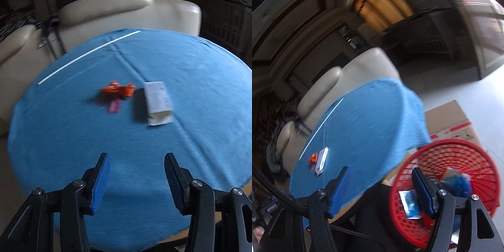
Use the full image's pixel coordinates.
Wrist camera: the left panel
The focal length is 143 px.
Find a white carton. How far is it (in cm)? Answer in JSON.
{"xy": [158, 103], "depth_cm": 28.7}
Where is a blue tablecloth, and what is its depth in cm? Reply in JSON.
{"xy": [217, 99], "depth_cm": 30.2}
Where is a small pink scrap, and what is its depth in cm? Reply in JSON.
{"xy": [114, 107], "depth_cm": 31.7}
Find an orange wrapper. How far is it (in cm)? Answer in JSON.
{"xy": [118, 89], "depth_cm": 32.2}
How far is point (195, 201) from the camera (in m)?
0.065
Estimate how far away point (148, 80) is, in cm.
36.7
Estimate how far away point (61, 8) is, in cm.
51.8
